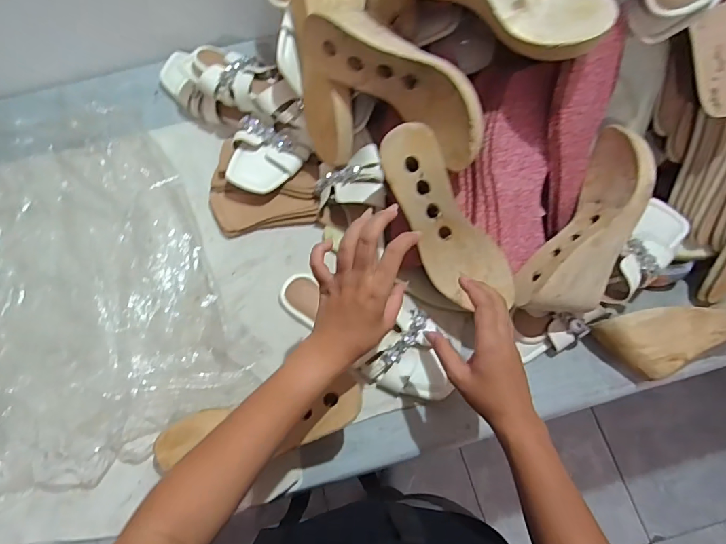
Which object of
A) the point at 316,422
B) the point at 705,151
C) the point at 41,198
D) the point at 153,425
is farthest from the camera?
the point at 41,198

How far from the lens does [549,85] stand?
19.41 inches

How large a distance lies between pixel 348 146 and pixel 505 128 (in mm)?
181

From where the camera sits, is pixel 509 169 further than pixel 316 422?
Yes

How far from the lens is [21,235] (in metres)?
0.562

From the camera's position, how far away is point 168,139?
2.157 feet

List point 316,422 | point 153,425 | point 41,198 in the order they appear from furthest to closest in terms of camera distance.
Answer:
point 41,198 > point 153,425 > point 316,422

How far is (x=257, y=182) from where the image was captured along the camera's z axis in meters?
0.595

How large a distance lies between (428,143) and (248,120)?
0.915 ft

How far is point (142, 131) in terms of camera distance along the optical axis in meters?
0.603

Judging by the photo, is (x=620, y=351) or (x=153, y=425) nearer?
(x=153, y=425)

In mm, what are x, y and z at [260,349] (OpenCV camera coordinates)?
(-132, 100, 526)

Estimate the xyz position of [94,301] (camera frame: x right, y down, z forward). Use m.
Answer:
(-0.352, 0.039, 0.527)

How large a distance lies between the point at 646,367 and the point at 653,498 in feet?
3.198

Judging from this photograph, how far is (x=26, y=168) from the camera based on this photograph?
60.9 cm

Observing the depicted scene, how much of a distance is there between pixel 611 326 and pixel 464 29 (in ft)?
1.276

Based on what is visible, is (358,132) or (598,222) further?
(358,132)

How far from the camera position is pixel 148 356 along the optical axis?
505mm

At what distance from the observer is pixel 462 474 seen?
117.0 centimetres

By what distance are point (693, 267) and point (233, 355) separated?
1.929 ft

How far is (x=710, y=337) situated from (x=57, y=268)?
820 millimetres

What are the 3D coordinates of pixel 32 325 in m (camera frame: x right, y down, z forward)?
(-0.424, 0.069, 0.508)

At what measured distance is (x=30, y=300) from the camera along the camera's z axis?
20.73 inches
